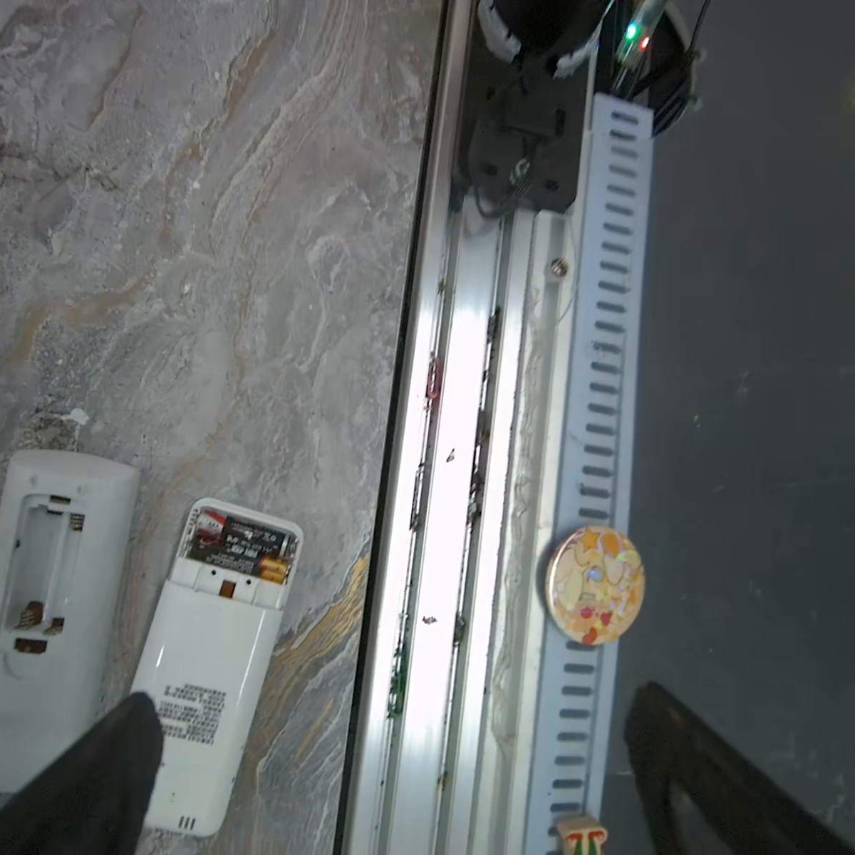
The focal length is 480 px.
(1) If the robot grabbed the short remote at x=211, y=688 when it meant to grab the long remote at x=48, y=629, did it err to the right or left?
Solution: Right
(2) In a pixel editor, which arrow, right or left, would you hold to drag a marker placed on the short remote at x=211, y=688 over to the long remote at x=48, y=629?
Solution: Left
